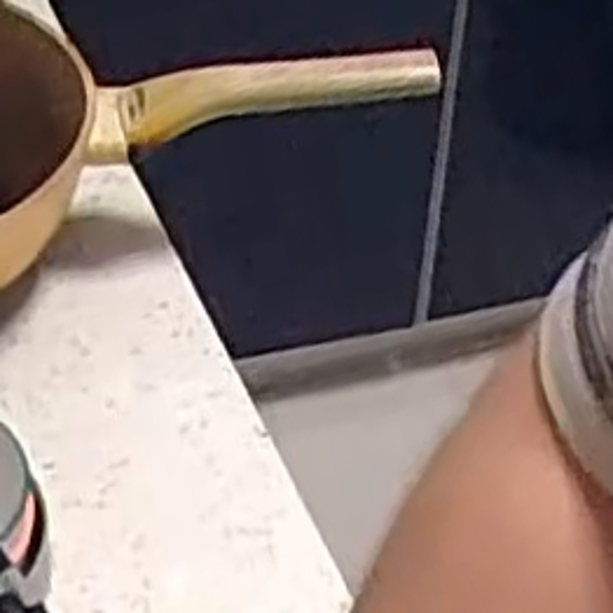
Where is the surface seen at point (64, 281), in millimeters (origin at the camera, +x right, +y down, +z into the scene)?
(-137, -14, 839)

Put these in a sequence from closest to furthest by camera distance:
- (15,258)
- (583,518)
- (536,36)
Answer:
(583,518) → (15,258) → (536,36)

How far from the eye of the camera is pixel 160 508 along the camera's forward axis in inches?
28.48

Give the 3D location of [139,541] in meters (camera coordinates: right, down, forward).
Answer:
(-0.079, 0.111, 0.705)

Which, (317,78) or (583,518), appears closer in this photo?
(583,518)

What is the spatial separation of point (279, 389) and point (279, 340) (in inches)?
3.80

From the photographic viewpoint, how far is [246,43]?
1.585 m

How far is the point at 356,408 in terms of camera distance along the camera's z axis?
6.206 feet

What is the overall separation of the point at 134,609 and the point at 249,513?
80mm

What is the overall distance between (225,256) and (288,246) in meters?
0.082

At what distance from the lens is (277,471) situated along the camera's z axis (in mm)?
744

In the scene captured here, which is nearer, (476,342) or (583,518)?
(583,518)

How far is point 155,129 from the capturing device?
2.690 feet

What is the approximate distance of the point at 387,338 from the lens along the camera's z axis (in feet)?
6.276

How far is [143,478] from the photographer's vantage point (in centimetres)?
73.8

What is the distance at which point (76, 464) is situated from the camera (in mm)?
739

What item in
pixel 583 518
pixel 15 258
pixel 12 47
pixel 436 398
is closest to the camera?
pixel 583 518

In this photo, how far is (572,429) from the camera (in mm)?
345

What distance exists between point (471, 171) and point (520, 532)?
4.943 feet

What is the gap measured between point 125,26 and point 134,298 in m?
0.709

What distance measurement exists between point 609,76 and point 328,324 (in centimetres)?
46.3

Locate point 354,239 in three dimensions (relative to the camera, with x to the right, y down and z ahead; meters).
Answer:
(0.057, -0.080, 1.769)

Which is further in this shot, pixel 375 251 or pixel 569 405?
pixel 375 251
